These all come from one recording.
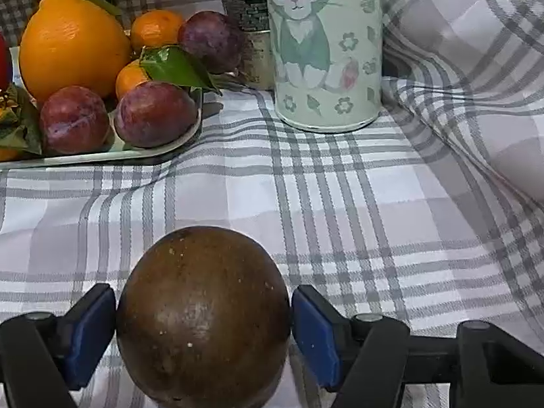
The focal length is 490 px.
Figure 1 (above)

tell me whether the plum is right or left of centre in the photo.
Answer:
left
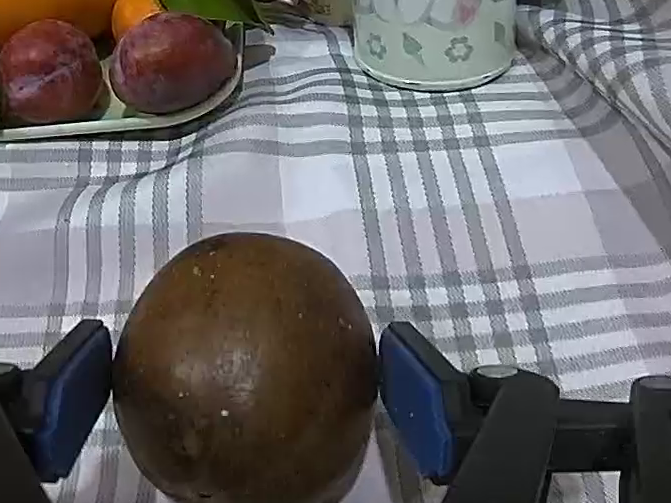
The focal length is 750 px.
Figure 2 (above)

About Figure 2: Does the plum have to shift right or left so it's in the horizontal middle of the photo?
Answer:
right
